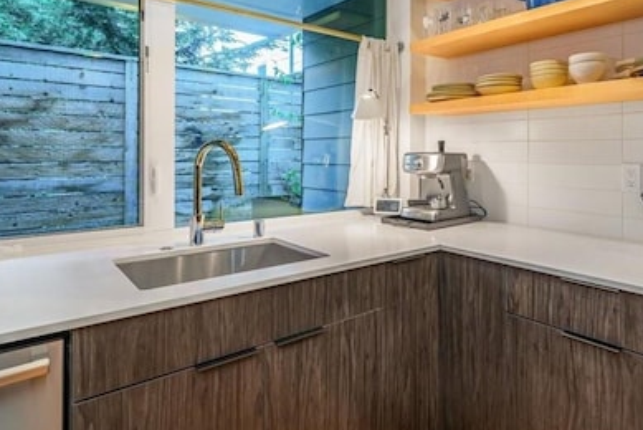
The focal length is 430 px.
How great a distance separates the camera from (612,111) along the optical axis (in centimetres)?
155

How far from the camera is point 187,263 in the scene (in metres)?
1.71

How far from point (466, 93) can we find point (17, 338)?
71.0 inches

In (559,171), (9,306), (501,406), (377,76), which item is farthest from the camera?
(377,76)

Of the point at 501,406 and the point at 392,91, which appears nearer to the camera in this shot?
the point at 501,406

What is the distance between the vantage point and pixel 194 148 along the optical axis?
1895mm

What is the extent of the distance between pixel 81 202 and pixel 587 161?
2.00 meters

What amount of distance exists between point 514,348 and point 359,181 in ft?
3.90

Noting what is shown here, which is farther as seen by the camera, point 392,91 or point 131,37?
point 392,91

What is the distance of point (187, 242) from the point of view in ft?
5.91

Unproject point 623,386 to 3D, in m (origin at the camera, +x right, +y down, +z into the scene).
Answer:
(0.83, 0.47, 1.12)

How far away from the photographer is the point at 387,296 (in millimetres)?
1513

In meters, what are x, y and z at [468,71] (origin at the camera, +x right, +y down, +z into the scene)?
(0.81, -0.79, 2.17)

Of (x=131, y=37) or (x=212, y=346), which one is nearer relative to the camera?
(x=212, y=346)

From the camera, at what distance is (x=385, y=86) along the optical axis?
91.6 inches

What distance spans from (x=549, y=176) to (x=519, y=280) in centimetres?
72

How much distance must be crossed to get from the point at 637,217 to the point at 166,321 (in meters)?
1.67

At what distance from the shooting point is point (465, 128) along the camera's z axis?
7.19ft

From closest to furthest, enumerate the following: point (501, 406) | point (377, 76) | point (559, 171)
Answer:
point (501, 406)
point (559, 171)
point (377, 76)

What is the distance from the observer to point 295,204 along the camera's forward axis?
7.32 ft

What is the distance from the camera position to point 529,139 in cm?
188

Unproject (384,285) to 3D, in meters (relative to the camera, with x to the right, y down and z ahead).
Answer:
(0.23, 0.23, 1.50)

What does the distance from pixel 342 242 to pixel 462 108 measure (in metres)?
0.85
